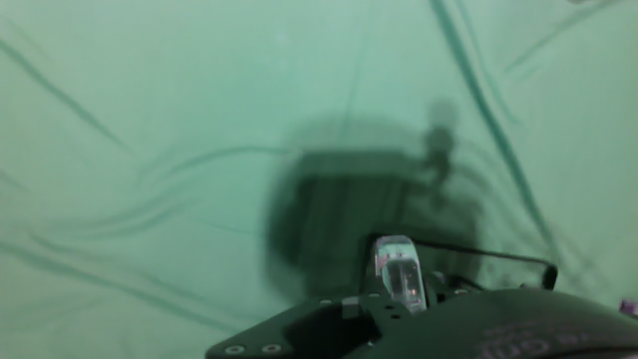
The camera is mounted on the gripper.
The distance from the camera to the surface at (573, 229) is 476 millimeters.
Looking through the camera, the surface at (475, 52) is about 428 millimeters away.
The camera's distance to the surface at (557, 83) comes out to 440 millimeters.
